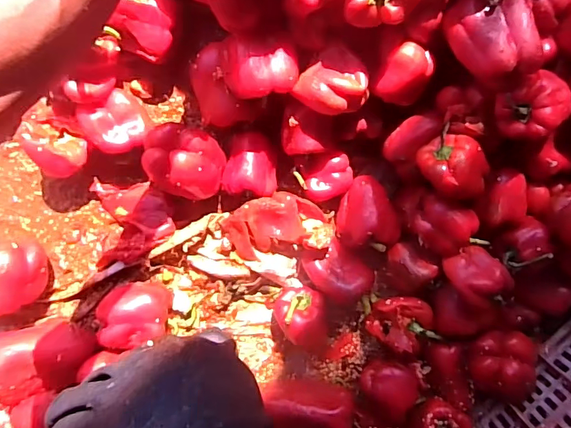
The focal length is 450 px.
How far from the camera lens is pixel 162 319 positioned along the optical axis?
605 mm

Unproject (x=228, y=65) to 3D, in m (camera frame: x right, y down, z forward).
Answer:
(-0.066, -0.179, 0.530)

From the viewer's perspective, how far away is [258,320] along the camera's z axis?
0.681 m

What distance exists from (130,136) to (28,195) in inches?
7.28

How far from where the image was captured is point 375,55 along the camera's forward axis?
522 mm

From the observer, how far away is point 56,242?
66.1cm

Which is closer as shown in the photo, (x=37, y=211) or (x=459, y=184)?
(x=459, y=184)

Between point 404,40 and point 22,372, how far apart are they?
0.624 meters

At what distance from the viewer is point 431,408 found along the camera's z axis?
0.639 m

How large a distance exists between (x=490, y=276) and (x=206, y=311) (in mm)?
394

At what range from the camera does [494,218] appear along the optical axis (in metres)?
0.566

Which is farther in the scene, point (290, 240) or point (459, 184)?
point (290, 240)

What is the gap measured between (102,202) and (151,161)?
13.7 centimetres

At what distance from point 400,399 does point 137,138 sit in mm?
502

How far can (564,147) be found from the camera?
57.4 centimetres

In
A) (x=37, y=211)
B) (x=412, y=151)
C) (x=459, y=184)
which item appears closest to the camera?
(x=459, y=184)

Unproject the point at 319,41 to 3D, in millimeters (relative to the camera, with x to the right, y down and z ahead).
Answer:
(41, -205, 515)

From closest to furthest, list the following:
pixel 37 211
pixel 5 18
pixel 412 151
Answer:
pixel 5 18, pixel 412 151, pixel 37 211

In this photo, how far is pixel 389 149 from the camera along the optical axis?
597 mm

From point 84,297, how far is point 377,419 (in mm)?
459

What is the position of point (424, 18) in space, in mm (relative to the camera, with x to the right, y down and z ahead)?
(160, -226, 490)

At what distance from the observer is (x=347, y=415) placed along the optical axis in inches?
24.94

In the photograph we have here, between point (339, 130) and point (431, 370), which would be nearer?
point (339, 130)
